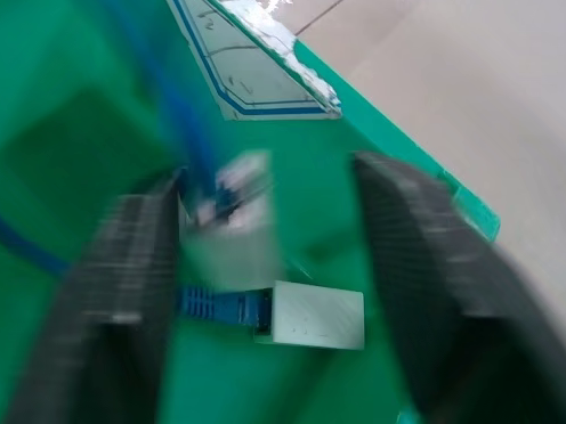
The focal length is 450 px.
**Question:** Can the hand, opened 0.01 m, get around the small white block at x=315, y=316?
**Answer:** No

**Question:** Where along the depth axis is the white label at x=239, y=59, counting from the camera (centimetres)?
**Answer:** 14.2 cm

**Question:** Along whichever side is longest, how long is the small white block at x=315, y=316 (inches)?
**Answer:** 1.3 in

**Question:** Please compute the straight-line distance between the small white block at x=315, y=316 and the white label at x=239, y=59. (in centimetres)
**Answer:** 9.2 cm

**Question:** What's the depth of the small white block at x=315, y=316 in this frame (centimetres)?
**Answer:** 15.8 cm

